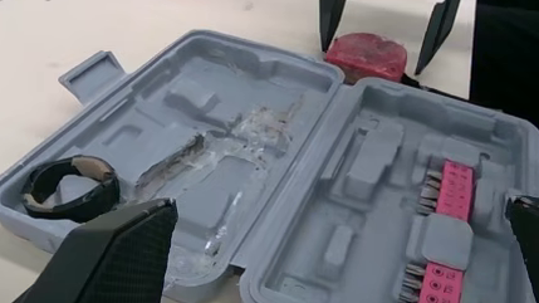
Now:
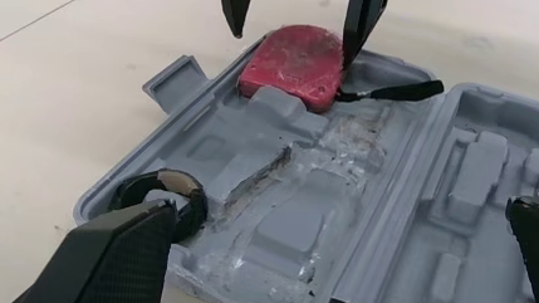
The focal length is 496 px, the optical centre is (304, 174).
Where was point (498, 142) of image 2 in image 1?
[394, 129]
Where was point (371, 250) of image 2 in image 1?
[271, 224]
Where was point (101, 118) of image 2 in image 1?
[20, 113]
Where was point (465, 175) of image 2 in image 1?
[363, 157]
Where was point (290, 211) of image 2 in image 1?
[200, 193]
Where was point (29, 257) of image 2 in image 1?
out of view
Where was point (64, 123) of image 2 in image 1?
out of view
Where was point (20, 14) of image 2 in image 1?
out of view
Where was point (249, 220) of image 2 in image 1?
hidden
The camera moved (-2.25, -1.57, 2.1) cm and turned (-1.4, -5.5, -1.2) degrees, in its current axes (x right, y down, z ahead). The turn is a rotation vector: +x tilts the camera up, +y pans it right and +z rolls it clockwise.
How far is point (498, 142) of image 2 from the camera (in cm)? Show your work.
In image 1: (394, 129)
Lens distortion: small
Corrected for the turn = (394, 129) rotated by (1.4, 5.5, 1.2) degrees = (446, 118)
Disparity in x = 446 - 498 = -52 px
Pixels from centre = 446 - 304 = 142 px
Depth = (focal length · move right - pixels from centre · move ahead) / disparity = (496 · (-2.25) - 142 · 2.1) / (-52) = (-1116 - 298.2) / (-52) = -1414.2 / (-52) = 27.2 cm
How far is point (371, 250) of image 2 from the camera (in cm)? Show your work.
In image 1: (271, 224)
Lens distortion: small
Corrected for the turn = (271, 224) rotated by (1.4, 5.5, 1.2) degrees = (318, 211)
Disparity in x = 318 - 371 = -53 px
Pixels from centre = 318 - 304 = 14 px
Depth = (focal length · move right - pixels from centre · move ahead) / disparity = (496 · (-2.25) - 14 · 2.1) / (-53) = (-1116 - 29.4) / (-53) = -1145.4 / (-53) = 21.6 cm
